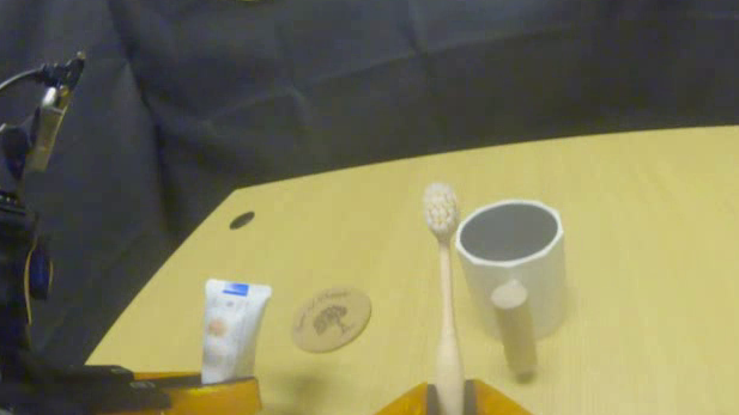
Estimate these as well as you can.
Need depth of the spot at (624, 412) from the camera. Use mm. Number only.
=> 179
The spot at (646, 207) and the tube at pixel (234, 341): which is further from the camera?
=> spot at (646, 207)
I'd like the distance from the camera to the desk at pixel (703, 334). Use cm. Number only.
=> 19.4
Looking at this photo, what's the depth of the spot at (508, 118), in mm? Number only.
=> 679
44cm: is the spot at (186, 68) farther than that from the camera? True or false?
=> True
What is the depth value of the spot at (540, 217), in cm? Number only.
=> 27.8
